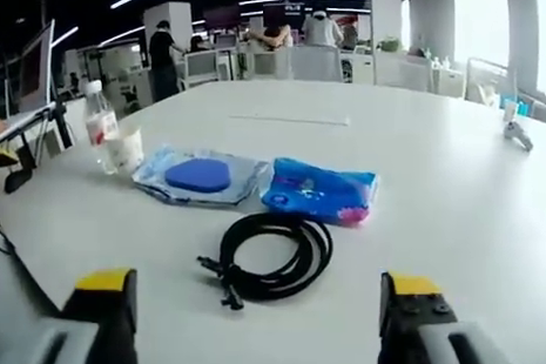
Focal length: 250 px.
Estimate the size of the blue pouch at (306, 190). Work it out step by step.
Actual size ≈ 12.8 cm
Opposite edges: (270, 184), (370, 201)
Size in pixels = √((370 - 270)² + (201 - 184)²) = 101 px
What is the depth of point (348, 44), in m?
4.629
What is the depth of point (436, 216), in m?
0.248
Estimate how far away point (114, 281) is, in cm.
8.4
